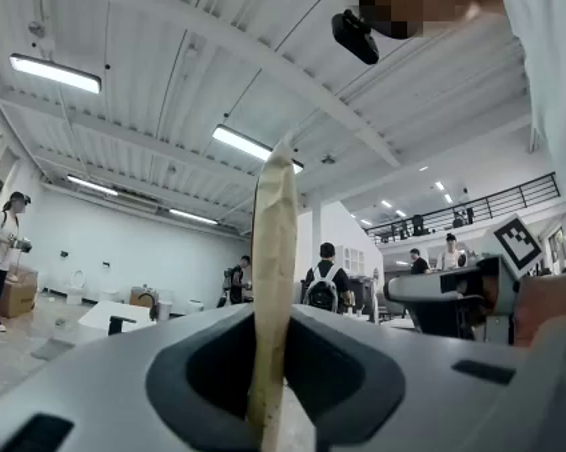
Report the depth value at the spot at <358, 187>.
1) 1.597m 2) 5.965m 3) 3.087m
3) 3.087m
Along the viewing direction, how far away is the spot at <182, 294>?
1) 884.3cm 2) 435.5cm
2) 435.5cm
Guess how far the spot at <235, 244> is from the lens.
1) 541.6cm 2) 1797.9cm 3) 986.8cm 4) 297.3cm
1) 541.6cm
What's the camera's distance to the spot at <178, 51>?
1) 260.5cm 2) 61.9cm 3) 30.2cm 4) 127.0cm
4) 127.0cm
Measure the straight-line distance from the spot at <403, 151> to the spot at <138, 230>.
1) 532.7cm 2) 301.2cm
1) 532.7cm
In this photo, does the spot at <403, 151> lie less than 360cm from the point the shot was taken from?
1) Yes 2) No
1) Yes
